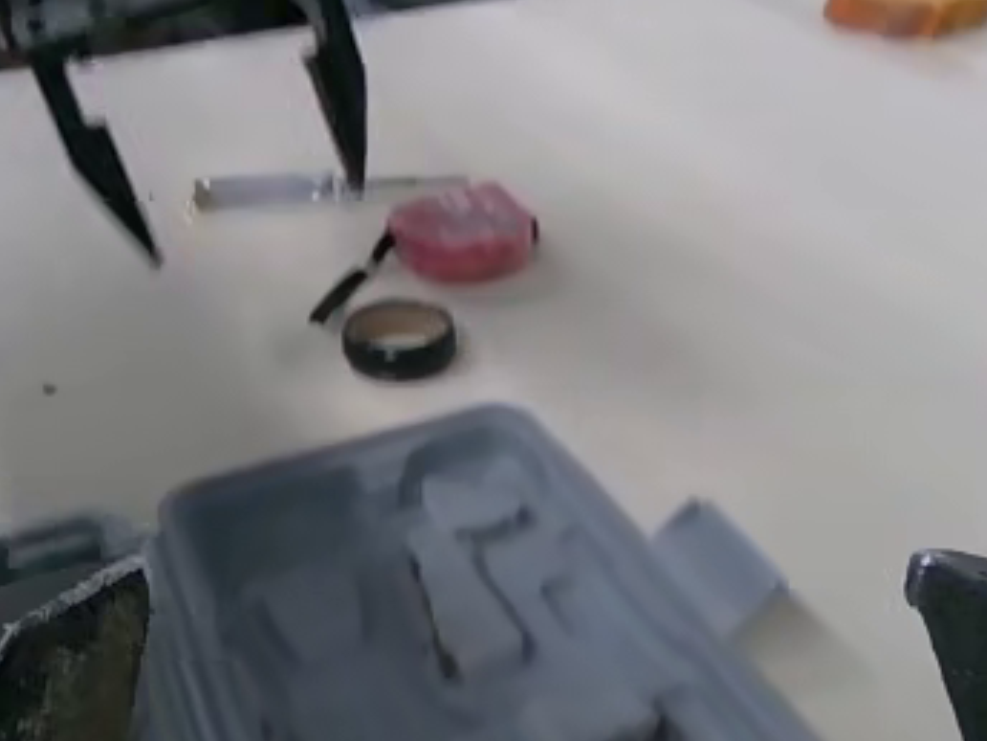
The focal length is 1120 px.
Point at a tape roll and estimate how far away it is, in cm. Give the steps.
Position in the image: (397, 337)
Edges: (342, 340), (457, 340)
Size in pixels = 457 - 342 = 115 px
Physical size ≈ 4.3 cm
Distance = focal length * physical size / size in pixels = 1120 * 4.3 / 115 = 41.9 cm
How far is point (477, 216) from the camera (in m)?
0.48
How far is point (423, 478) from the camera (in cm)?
34.1
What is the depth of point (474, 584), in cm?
31.1
